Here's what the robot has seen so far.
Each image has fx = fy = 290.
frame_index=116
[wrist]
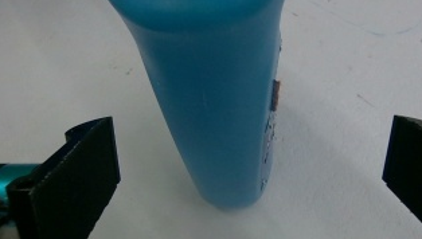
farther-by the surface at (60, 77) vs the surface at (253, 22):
7.7 inches
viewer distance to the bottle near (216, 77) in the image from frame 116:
3.1 inches
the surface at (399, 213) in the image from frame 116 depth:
6.9 inches
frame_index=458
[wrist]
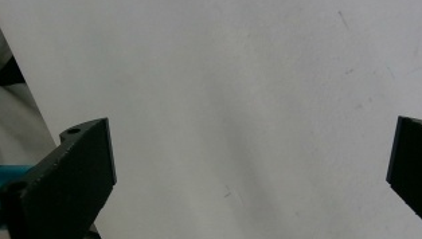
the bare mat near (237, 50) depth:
8.6 inches
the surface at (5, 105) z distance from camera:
13.9 inches
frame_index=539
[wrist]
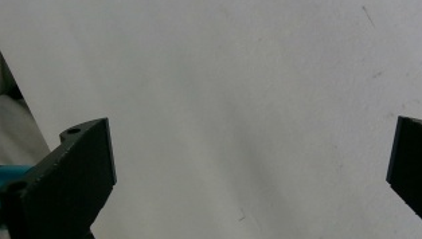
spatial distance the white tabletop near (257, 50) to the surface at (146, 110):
3.4 inches
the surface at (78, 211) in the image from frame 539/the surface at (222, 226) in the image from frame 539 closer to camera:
the surface at (78, 211) in the image from frame 539
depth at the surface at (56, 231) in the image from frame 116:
2.6 inches
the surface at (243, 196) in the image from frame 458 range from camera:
8.6 inches
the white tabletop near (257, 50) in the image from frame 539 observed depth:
7.7 inches
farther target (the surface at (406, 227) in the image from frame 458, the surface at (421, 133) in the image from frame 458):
the surface at (406, 227) in the image from frame 458
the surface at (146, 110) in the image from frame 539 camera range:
8.0 inches
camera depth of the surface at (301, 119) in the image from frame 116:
8.4 inches
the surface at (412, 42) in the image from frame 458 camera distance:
8.4 inches
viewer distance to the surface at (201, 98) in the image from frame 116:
3.4 inches
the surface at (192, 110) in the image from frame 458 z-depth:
8.7 inches
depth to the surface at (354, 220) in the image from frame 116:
6.9 inches
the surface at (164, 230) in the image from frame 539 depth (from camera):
8.0 inches
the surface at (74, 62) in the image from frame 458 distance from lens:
8.8 inches
